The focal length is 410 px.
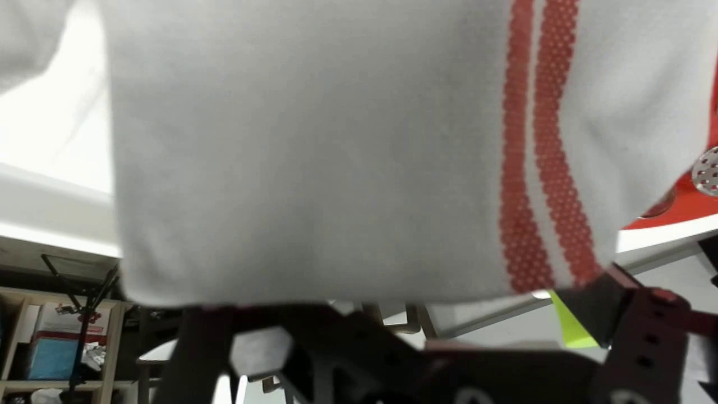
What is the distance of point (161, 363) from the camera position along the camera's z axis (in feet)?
5.858

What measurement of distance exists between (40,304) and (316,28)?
2294mm

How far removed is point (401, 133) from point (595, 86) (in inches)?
1.82

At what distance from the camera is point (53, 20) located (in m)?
0.132

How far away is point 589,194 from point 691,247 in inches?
42.34

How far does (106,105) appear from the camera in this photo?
0.175 meters

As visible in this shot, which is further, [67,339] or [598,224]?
[67,339]

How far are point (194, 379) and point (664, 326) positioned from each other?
0.346 ft

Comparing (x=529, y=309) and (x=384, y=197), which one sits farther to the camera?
(x=529, y=309)

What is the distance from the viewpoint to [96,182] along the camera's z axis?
0.737 feet

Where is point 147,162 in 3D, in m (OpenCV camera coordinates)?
(-0.039, -0.007, 0.076)

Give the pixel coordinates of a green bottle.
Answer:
(572, 331)

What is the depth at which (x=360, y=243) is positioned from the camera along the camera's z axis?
78mm

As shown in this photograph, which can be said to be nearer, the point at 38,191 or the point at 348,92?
the point at 348,92

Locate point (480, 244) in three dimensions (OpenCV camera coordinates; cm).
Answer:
(2.4, 0.8, 7.9)

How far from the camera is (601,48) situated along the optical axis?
0.283ft

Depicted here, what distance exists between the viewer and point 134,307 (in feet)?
6.762

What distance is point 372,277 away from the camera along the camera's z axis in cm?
7.8
